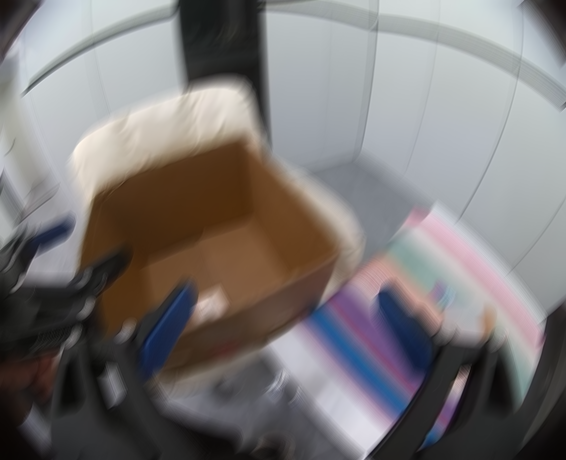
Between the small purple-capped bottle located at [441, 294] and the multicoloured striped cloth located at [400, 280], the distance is 93 mm.
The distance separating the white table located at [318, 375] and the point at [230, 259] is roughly 283 mm.
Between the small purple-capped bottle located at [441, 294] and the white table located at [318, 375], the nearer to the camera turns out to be the white table.
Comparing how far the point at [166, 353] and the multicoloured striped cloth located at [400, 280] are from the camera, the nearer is the point at [166, 353].
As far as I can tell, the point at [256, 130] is 526 mm from the camera.
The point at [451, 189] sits 957 mm from the camera.
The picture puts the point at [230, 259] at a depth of 438 mm.
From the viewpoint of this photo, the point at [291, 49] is 808 mm away.
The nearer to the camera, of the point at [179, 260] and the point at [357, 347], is the point at [357, 347].
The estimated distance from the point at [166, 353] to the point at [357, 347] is 300 mm.
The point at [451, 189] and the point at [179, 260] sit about 1315 mm from each other.
